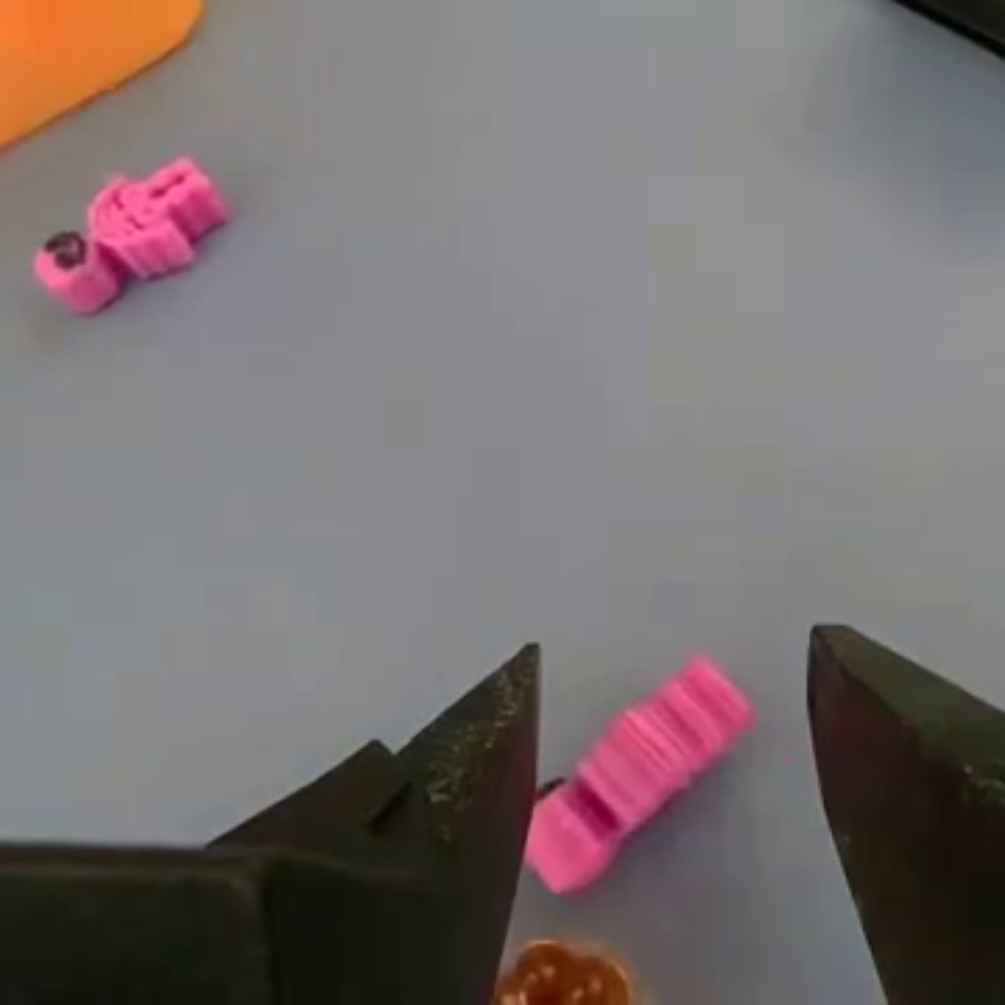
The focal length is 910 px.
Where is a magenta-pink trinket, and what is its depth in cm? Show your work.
Location: (637, 777)
Endpoints: (533, 869), (726, 680)
Span in the image = sqrt((726 - 533)^2 + (869 - 680)^2) = 270 px
Real span ≈ 3.5 cm
Depth = focal length * real span / span in the image = 910 * 3.5 / 270 = 11.8 cm
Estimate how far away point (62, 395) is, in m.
0.164
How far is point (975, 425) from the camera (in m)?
0.142
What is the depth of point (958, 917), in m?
0.070
